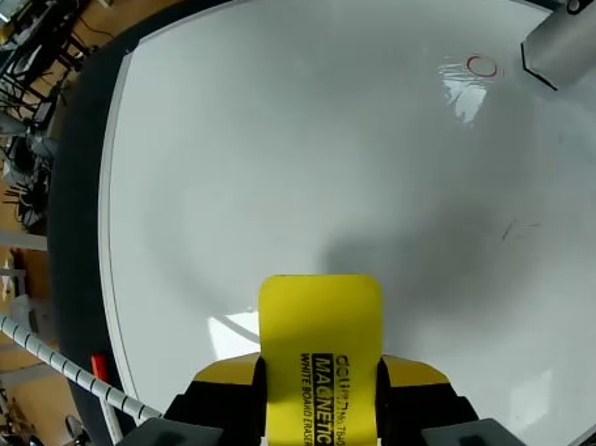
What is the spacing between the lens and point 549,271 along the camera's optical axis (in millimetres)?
150

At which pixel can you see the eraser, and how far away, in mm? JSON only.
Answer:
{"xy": [320, 377], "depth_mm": 88}

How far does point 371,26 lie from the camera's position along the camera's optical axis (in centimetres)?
21.0

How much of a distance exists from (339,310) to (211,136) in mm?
178

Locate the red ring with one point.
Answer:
(482, 67)

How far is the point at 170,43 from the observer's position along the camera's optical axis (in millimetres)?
249

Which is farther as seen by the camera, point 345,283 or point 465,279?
point 465,279

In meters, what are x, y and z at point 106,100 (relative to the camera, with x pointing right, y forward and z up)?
(-0.235, 0.252, 0.151)

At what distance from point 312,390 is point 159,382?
175 millimetres

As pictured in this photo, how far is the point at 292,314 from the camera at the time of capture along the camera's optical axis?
0.310 feet

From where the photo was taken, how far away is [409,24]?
20.6 centimetres

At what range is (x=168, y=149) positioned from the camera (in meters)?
0.22

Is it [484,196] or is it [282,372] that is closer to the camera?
[282,372]

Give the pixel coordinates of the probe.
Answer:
(578,37)

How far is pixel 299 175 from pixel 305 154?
17 mm

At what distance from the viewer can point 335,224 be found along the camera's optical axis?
0.603 feet

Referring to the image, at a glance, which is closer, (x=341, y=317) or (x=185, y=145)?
(x=341, y=317)

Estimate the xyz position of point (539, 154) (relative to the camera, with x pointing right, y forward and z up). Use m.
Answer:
(0.206, 0.166, 0.064)

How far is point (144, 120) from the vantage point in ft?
0.75

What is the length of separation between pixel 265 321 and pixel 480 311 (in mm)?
156
